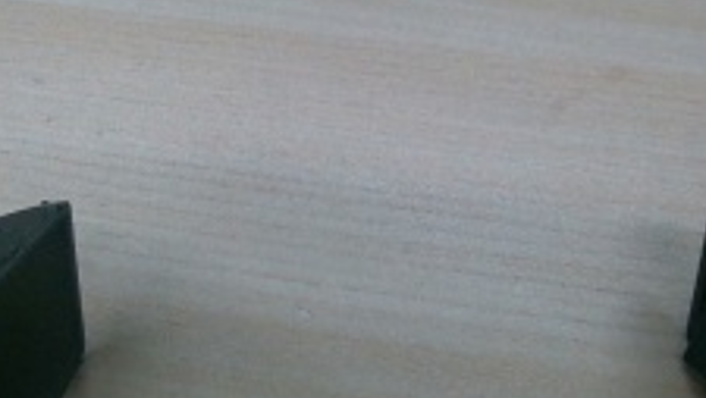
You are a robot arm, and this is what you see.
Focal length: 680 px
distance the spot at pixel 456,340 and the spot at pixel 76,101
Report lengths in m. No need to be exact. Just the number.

0.08

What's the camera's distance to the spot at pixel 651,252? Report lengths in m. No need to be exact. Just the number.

0.11

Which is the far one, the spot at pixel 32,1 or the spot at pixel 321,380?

spot at pixel 32,1

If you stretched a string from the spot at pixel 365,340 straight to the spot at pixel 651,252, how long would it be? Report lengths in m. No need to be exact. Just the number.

0.05

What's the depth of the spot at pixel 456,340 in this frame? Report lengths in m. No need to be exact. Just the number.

0.10

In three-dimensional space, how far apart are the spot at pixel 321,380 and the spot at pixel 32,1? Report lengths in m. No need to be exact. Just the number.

0.09

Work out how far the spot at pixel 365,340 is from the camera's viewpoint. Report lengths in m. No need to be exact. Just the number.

0.10

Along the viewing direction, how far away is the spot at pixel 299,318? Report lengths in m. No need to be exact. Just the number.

0.10

